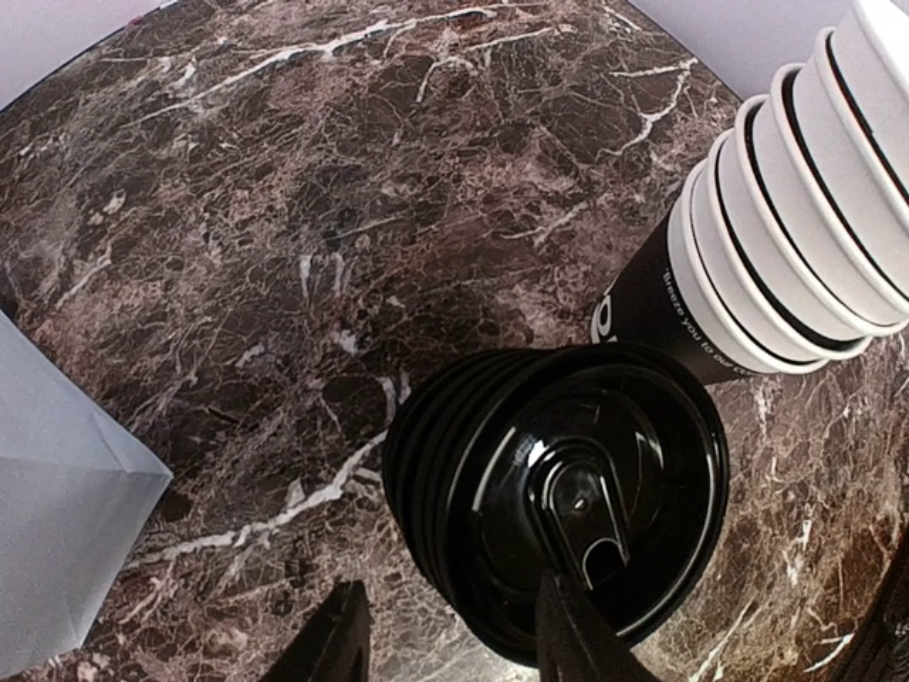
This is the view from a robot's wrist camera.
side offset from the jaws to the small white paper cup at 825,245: 9cm right
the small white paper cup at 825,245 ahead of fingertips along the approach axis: 3cm
